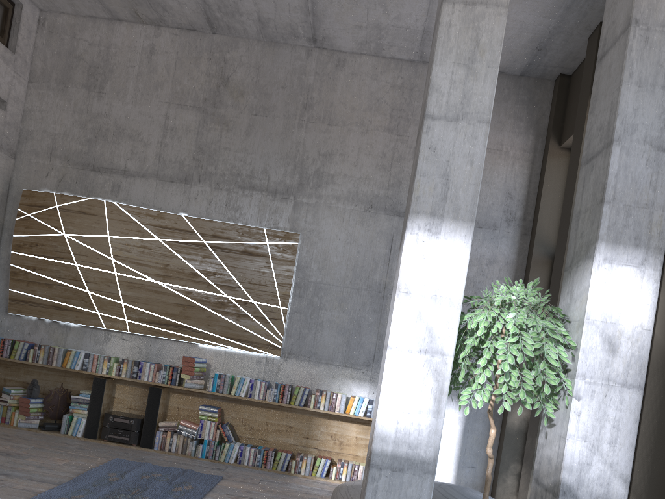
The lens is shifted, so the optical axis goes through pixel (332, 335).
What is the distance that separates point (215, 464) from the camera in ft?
21.4

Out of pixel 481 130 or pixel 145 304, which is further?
pixel 145 304

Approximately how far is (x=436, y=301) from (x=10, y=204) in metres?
6.05

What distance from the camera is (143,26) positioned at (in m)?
7.07

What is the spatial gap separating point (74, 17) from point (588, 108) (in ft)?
20.3

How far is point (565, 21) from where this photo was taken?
18.7 feet

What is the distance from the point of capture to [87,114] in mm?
7079

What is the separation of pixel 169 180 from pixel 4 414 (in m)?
3.43

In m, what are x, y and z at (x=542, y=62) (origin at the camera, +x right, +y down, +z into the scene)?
(2.40, -3.11, 6.49)

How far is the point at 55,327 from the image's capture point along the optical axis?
23.1ft

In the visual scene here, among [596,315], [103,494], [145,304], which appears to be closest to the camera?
[596,315]

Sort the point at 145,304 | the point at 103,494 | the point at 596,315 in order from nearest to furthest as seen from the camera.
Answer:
the point at 596,315, the point at 103,494, the point at 145,304

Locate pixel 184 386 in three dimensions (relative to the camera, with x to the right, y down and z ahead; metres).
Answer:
(-1.74, 0.60, 6.66)

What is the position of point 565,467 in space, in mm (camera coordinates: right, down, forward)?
(1401, 792, 3417)

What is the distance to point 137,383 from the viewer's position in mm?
6973

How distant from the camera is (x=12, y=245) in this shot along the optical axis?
6866 millimetres

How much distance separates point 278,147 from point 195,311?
2.24 meters

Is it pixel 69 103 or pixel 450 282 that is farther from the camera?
pixel 69 103

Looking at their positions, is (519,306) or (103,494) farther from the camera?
(103,494)

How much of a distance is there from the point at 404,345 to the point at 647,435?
5.04 feet

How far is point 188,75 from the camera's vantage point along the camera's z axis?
7033 millimetres

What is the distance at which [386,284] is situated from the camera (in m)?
6.88

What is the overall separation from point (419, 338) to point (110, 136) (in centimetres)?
546
